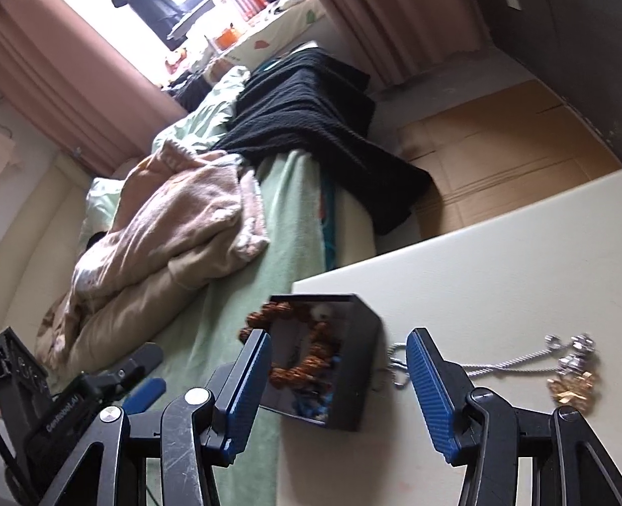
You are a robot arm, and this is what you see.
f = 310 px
Of the surface at (264, 41) and the surface at (350, 464), nearest the camera position is the surface at (350, 464).
Of the surface at (543, 307) and the surface at (588, 334), nearest the camera position is the surface at (588, 334).
Of the surface at (175, 211) and the surface at (388, 59), nearest the camera position is the surface at (175, 211).
The surface at (542, 374) and the surface at (264, 41) sit about 66 inches from each other.
From the viewpoint of this photo, the surface at (542, 374) is 7 inches away.
The vector from the surface at (175, 211) to the surface at (543, 307) has a length of 22 inches.
